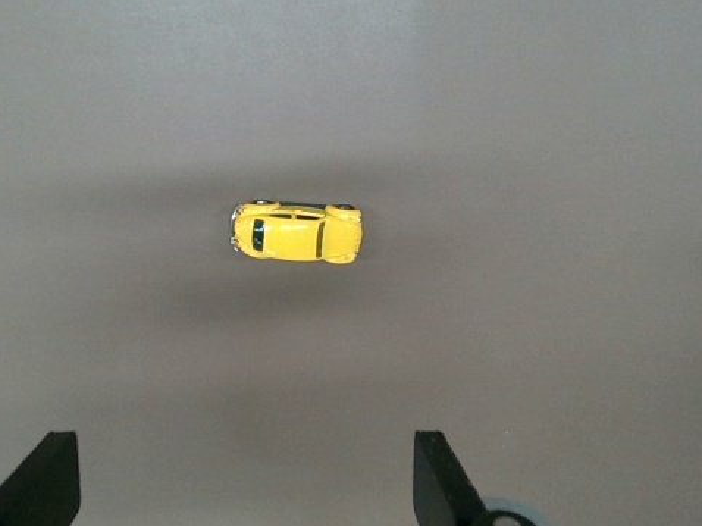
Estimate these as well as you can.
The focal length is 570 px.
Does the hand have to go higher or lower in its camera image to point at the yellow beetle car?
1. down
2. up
2
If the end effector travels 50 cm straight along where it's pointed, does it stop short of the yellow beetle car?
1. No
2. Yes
1
